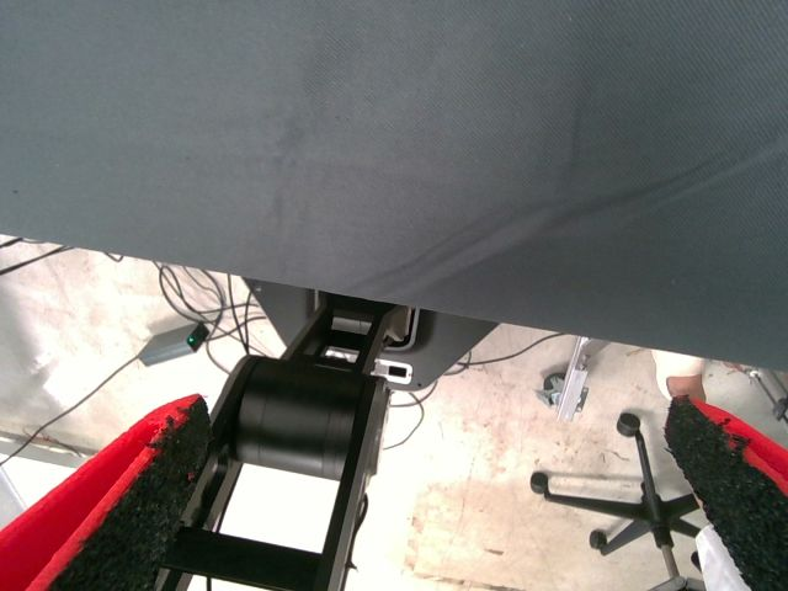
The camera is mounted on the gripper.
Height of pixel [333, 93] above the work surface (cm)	0
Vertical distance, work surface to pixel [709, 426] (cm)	13
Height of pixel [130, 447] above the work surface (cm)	15
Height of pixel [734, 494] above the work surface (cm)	14
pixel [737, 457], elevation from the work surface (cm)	13
